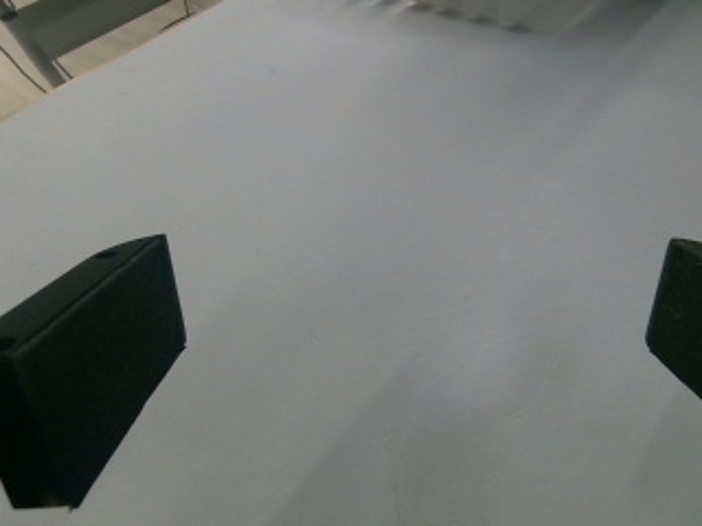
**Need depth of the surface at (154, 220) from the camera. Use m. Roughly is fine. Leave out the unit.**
0.22

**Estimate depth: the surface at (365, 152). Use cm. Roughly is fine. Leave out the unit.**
22

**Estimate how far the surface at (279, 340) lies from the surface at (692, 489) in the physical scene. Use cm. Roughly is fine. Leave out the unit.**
13

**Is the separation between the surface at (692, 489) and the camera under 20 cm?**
yes

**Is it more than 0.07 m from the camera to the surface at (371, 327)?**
yes

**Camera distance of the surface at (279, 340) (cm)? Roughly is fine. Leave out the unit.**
17

